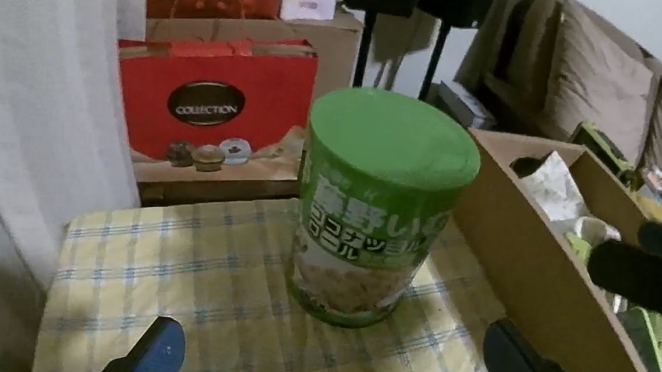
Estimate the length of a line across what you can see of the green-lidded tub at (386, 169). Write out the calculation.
Physical size ≈ 16.6 cm
Opposite edges: (365, 325), (402, 95)
Size in the image = √((402 - 365)² + (325 - 95)²) = 233 px
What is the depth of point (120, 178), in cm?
40.2
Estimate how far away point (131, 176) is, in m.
0.427
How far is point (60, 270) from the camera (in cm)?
24.2
